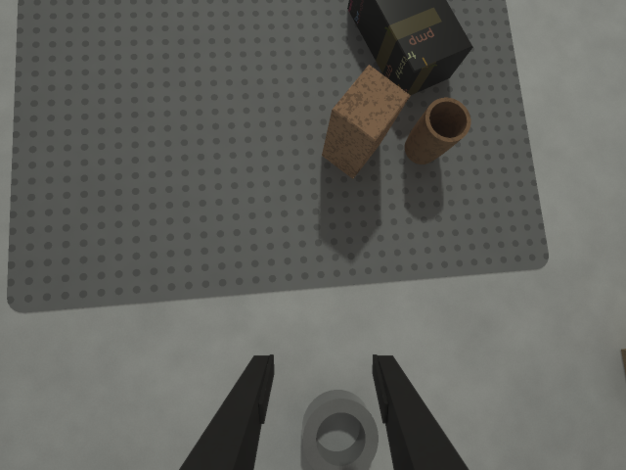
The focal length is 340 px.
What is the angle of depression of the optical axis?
roughly 81°
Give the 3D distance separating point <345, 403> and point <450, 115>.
roughly 21 cm
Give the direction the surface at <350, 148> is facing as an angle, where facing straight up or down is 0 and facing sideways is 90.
roughly 90°
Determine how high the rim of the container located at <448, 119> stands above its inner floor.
roughly 4 cm
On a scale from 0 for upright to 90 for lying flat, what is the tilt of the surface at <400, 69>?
roughly 0°
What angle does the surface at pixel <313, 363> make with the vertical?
roughly 90°
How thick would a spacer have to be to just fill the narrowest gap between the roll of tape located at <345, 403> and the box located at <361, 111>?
roughly 15 cm
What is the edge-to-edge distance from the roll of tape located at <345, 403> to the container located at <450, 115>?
roughly 18 cm
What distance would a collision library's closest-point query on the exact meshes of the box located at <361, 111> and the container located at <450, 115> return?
roughly 2 cm
